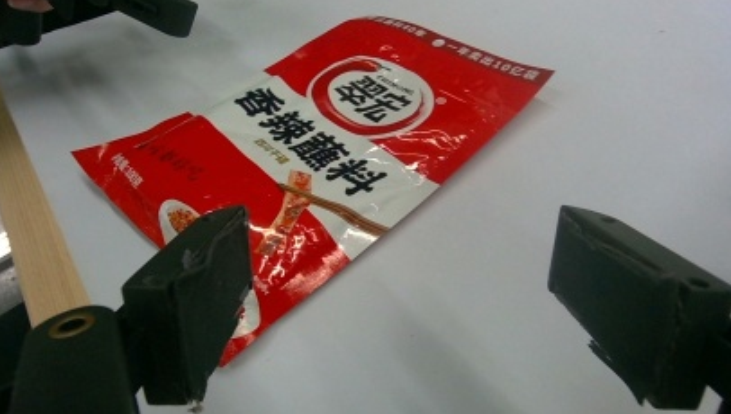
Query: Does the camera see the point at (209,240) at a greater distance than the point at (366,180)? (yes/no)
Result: no
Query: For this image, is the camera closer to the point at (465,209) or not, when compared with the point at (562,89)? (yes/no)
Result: yes
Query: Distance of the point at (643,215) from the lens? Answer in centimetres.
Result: About 18.3 centimeters.
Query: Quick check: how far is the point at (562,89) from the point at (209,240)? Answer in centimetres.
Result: About 23.7 centimeters.
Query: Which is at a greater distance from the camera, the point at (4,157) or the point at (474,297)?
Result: The point at (4,157).
